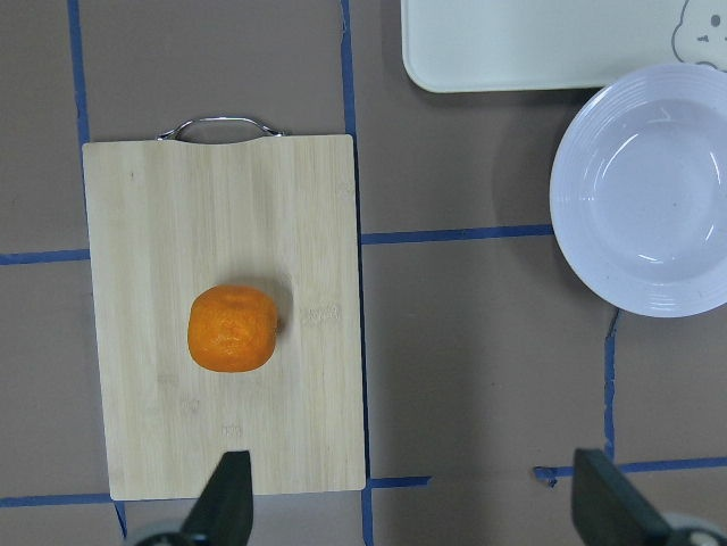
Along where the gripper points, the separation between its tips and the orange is 270 mm.
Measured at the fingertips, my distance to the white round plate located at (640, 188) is 429 mm.
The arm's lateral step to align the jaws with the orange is 121 mm left.
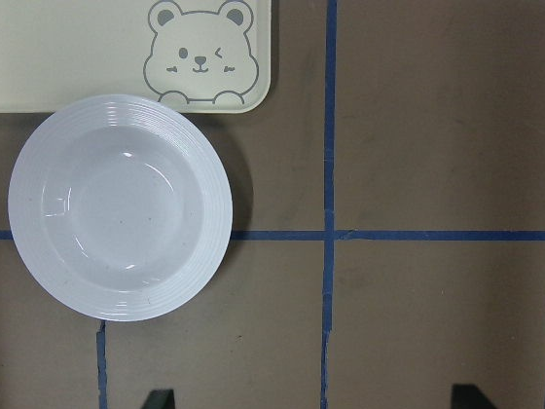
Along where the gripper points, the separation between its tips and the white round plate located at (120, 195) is 316 mm.
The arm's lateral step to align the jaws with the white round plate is 176 mm left.
